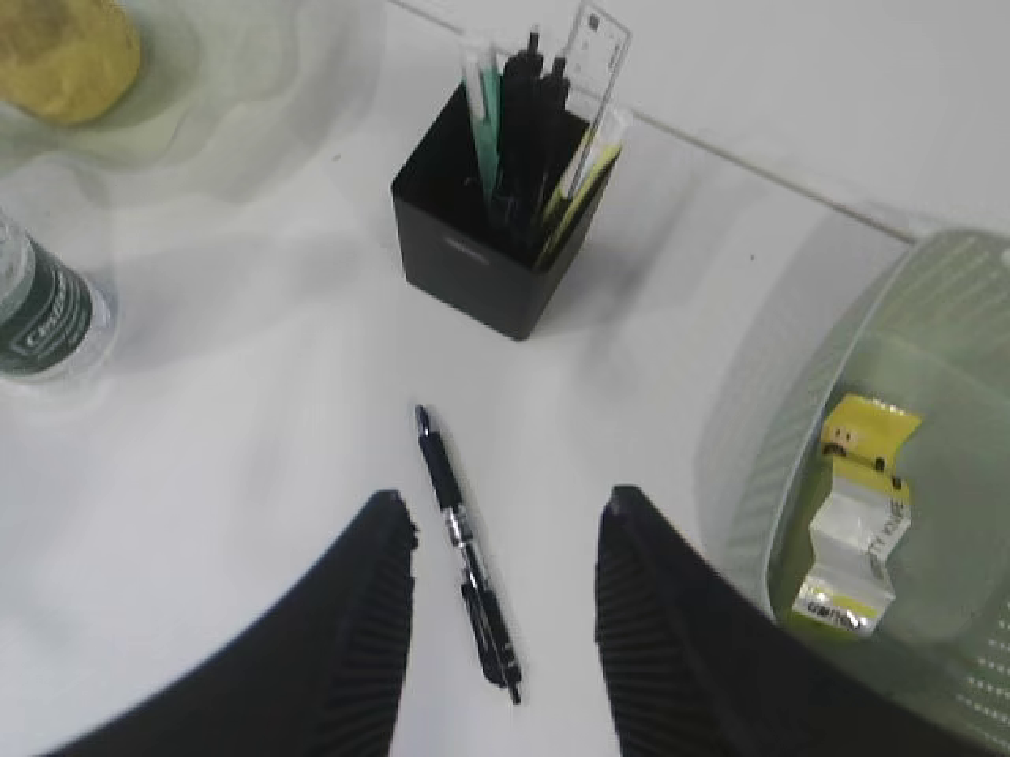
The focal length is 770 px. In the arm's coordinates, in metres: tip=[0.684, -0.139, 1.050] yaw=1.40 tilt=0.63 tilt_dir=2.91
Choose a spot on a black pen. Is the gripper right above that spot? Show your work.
Black pen: at (499, 663)
Going straight down, the gripper lands at: (467, 510)
Gap right in the picture ≈ 0.015 m
Gap up in the picture ≈ -0.067 m
Picture right, in the arm's axes = (cos(yaw), sin(yaw)) = (cos(1.40), sin(1.40)) = (0.170, 0.985)
Picture up, in the arm's axes = (-sin(yaw), cos(yaw)) = (-0.985, 0.170)
Move = gap right × picture right + gap up × picture up = 0.015 × (0.170, 0.985) + (-0.067) × (-0.985, 0.170) = (0.069, 0.003) m
Goal = tip + move = (0.684, -0.139) + (0.069, 0.003) = (0.753, -0.136) m
Distance to move = √(0.069² + 0.003²) = 0.069 m
Lined up (within 0.02 m)? 0.069 ≥ 0.02, so no
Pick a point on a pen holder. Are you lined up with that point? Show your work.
Pen holder: at (453, 253)
Going straight down, the gripper lands at: (467, 510)
Gap right in the picture ≈ -0.008 m
Gap up in the picture ≈ 0.109 m
Picture right, in the arm's axes = (cos(yaw), sin(yaw)) = (cos(1.40), sin(1.40)) = (0.170, 0.985)
Picture up, in the arm's axes = (-sin(yaw), cos(yaw)) = (-0.985, 0.170)
Move = gap right × picture right + gap up × picture up = -0.008 × (0.170, 0.985) + 0.109 × (-0.985, 0.170) = (-0.109, 0.011) m
Goal = tip + move = (0.684, -0.139) + (-0.109, 0.011) = (0.575, -0.128) m
Distance to move = √((-0.109)² + 0.011²) = 0.110 m
Lined up (within 0.02 m)? 0.110 ≥ 0.02, so no
